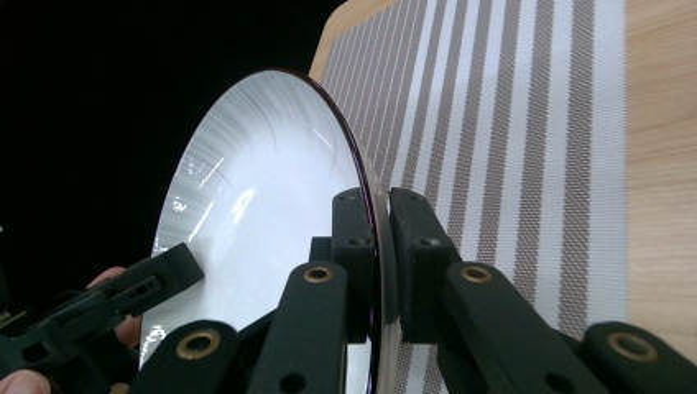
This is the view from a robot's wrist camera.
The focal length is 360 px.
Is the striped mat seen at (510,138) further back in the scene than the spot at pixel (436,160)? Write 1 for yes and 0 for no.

0

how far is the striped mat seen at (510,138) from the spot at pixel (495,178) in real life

Approximately 27 millimetres

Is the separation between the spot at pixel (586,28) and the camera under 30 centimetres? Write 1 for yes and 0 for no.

1

